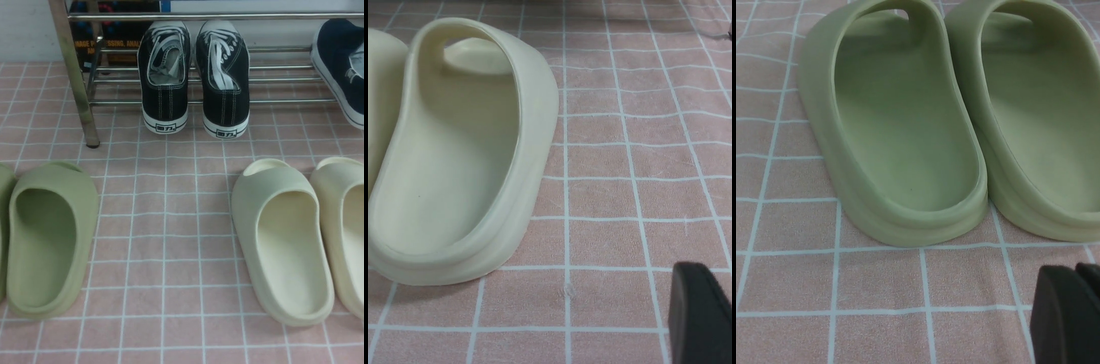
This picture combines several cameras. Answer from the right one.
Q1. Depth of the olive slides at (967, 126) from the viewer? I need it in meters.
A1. 0.298

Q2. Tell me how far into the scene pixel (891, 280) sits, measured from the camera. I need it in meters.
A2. 0.246

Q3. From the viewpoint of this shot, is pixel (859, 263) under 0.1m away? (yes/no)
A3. no

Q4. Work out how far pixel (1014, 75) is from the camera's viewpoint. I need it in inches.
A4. 14.6

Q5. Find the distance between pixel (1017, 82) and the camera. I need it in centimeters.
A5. 36.7

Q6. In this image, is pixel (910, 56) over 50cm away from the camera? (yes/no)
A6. no

